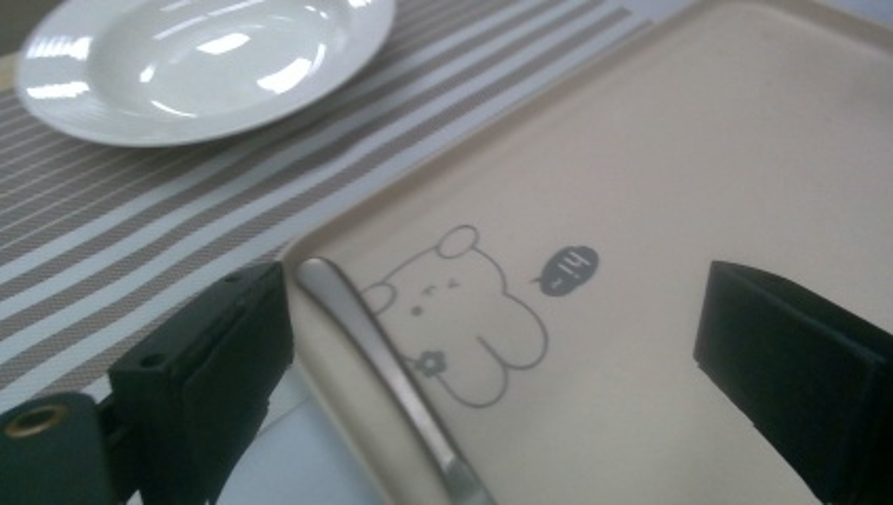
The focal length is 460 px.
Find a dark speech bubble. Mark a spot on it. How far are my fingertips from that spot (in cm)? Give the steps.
Where the fingertips would meet: pixel (485, 283), depth ≈ 11.4 cm
Dark speech bubble: pixel (567, 270), depth ≈ 20.1 cm
Forward = object depth − fingertip depth = 20.1 − 11.4 = 8.7 cm
Right of the fingertips ≈ 4.3 cm
Down from the fingertips ≈ 0.0 cm
Distance = √(forward² + right² + down²) = √(8.7² + 4.3² + 0.0²) = 9.7 cm
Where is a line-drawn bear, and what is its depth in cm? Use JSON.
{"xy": [464, 316], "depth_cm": 19.0}
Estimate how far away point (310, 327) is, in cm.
18.8
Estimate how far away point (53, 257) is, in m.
0.216
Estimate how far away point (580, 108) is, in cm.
25.7
